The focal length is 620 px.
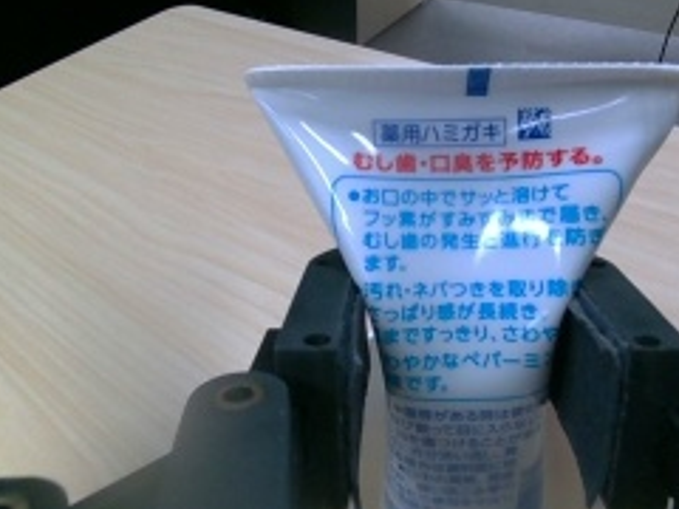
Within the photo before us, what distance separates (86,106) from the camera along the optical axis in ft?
1.565

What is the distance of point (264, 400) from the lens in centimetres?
7.1

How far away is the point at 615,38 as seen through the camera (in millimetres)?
1434

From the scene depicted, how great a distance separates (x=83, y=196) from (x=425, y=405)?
1.147ft

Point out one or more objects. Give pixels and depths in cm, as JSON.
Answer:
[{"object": "toothpaste tube", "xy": [471, 238], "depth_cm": 8.4}]

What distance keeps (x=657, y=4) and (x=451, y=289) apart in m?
1.435

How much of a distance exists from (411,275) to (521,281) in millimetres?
15

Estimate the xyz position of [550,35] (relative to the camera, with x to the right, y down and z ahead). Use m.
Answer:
(0.573, -0.595, 1.618)

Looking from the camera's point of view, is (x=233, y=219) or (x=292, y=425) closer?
(x=292, y=425)

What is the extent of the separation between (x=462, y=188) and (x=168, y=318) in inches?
9.63

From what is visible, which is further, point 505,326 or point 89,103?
point 89,103

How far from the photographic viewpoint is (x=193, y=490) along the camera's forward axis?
2.25 inches

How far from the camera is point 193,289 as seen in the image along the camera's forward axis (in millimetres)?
315

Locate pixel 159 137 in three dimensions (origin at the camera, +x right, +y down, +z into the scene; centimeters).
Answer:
(-12.0, -7.9, 42.8)

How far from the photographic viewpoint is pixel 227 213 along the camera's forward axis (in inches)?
13.98

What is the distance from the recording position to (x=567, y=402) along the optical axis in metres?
0.085

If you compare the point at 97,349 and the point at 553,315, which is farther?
the point at 97,349

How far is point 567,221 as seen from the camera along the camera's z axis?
0.270 ft
